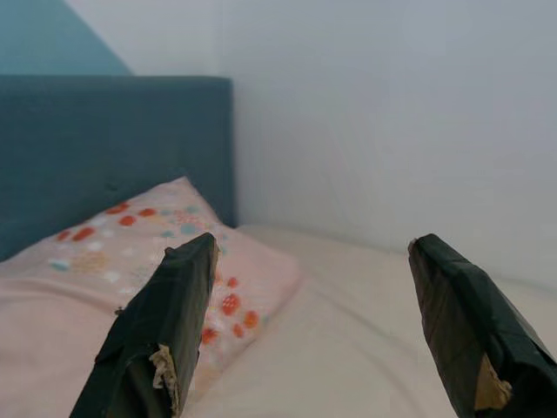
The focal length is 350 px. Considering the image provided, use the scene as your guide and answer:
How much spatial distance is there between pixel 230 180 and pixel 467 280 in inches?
39.56

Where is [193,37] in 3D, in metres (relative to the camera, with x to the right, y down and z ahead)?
(-0.233, -0.460, 0.961)

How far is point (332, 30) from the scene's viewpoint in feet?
2.778

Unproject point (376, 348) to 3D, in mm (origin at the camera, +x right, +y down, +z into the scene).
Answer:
(176, 258, 636)

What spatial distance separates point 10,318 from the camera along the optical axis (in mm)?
439

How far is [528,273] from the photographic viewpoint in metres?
0.815

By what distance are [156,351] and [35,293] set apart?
523 millimetres

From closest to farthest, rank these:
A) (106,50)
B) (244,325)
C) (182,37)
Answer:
(244,325) → (106,50) → (182,37)

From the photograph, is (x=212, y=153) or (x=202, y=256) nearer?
(x=202, y=256)

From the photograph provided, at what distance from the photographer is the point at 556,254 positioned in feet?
2.562

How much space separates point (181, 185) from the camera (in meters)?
0.831

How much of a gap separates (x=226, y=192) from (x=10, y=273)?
0.603m

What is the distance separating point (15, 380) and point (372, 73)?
85.4cm

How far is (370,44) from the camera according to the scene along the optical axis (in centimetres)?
82.3

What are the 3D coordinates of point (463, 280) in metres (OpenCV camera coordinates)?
(0.040, 0.016, 0.077)

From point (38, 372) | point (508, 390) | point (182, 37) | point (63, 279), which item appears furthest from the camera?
point (182, 37)

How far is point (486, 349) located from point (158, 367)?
61 mm

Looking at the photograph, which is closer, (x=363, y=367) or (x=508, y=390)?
(x=508, y=390)

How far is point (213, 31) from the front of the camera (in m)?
0.985

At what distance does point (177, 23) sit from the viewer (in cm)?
89.5

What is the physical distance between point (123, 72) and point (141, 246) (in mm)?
433

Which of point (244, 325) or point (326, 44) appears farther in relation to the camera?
point (326, 44)

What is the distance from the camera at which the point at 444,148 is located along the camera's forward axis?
2.688ft
